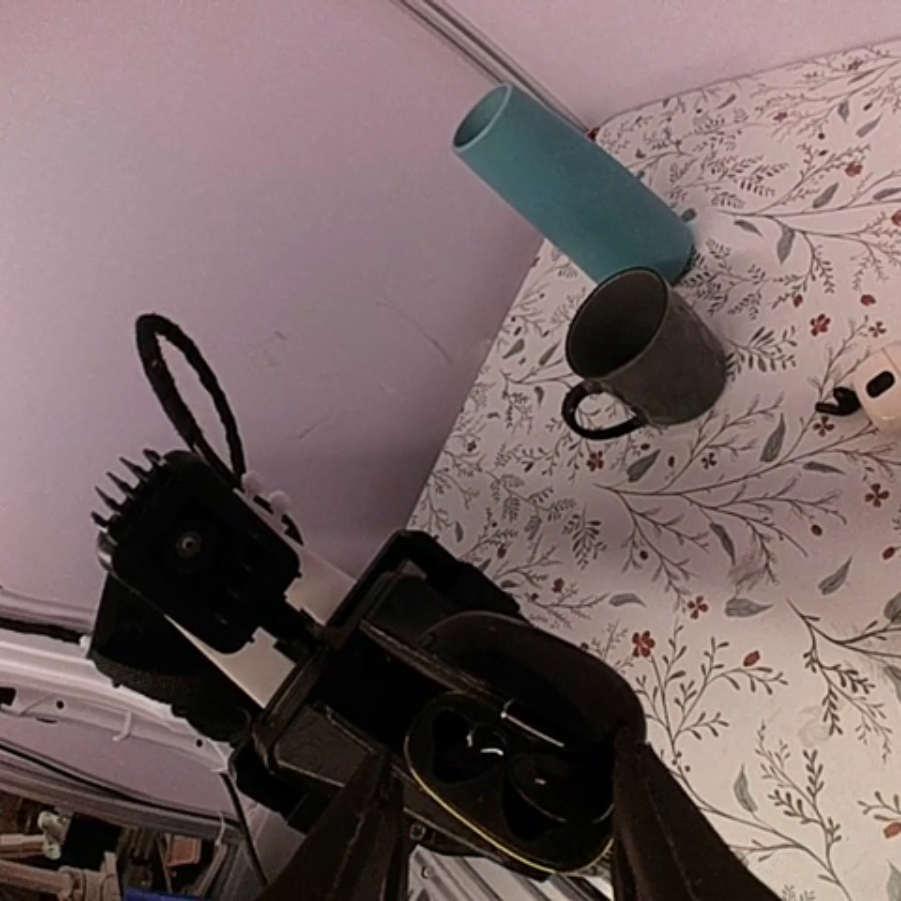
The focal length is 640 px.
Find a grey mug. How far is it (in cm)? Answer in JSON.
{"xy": [665, 348], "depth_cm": 40.1}
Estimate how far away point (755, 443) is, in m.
0.41
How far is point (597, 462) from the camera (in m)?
0.51
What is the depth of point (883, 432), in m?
0.34
